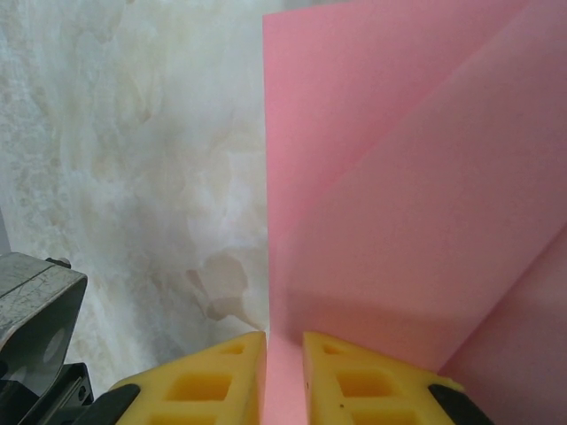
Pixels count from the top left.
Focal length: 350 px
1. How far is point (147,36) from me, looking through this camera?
5.2 inches
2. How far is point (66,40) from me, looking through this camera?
7.4 inches
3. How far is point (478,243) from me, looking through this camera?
2.6 inches
